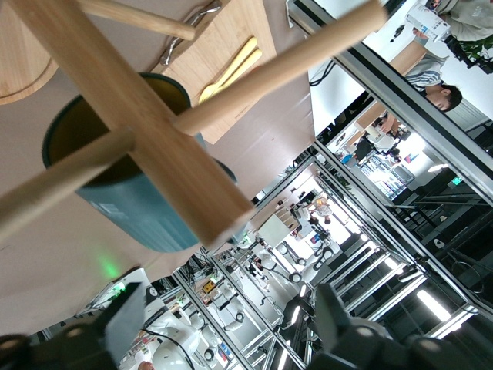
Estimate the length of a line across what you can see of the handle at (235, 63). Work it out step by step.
Actual span ≈ 10.2 cm
Endpoints: (218, 85), (256, 38)
Span in the image = √((256 - 218)² + (85 - 38)²) = 60 px
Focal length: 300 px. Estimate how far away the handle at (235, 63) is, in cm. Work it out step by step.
Distance from the camera = focal length · actual span / span in the image = 300 · 10.2 / 60 = 51.0 cm
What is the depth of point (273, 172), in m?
1.63
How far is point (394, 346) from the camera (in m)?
0.10
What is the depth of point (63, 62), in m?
0.12
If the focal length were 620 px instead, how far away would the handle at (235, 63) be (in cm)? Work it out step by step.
Distance from the camera = focal length · actual span / span in the image = 620 · 10.2 / 60 = 105.4 cm
